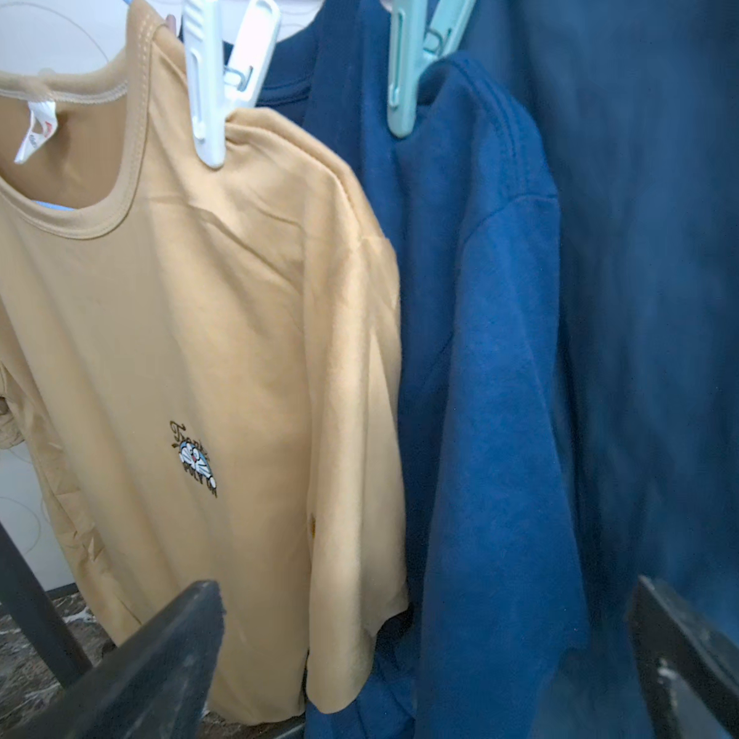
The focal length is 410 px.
Input: Suppose the white peg at <210, 82> was the goal and the gripper had been traveling to the right as the camera sees it. Has it stopped short or overshot?
Output: overshot
Input: Would cropping away the left half of this picture keep the part of the mustard shirt at <172, 306> in view?
Output: no
Input: If I pad the canvas so the mustard shirt at <172, 306> ends up centred, which side needs no padding, left or right?
Output: right
